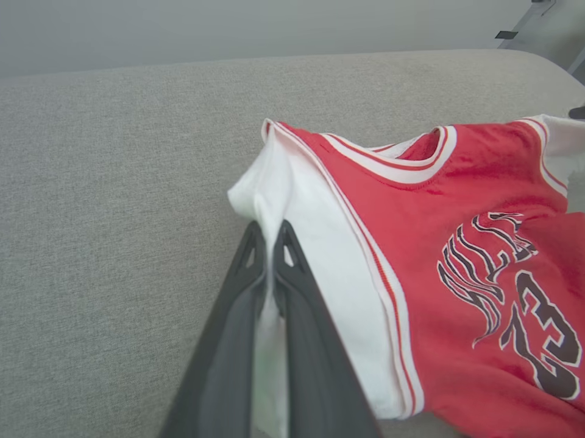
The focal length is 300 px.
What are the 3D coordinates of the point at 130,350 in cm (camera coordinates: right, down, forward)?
(-10.6, 8.7, 18.5)

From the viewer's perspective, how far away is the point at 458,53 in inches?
19.65

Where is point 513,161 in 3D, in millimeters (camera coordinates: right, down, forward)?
(212, -56, 303)

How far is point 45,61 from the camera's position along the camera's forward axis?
463 mm

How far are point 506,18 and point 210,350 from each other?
38.48 inches

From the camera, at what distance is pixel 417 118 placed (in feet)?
1.180

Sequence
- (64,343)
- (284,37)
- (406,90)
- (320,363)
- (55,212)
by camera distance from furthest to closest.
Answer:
(284,37), (406,90), (55,212), (64,343), (320,363)

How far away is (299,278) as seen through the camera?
79 mm

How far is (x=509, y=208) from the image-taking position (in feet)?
0.997

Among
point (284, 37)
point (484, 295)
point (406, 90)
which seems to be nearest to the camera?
point (484, 295)

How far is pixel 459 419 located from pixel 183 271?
0.210 metres

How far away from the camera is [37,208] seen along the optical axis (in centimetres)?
21.0

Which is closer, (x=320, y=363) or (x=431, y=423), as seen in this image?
(x=320, y=363)

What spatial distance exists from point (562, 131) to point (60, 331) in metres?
0.460

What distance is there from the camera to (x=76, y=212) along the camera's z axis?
216mm

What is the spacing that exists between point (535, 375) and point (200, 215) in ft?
0.916

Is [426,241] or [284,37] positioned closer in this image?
[426,241]

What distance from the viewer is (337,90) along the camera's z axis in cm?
36.0

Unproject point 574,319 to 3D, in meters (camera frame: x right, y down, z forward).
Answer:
(0.234, 0.083, 0.265)

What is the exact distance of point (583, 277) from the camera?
0.278m

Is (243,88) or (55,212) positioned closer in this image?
(55,212)

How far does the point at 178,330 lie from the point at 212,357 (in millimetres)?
158

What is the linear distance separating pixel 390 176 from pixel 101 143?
26.0 cm
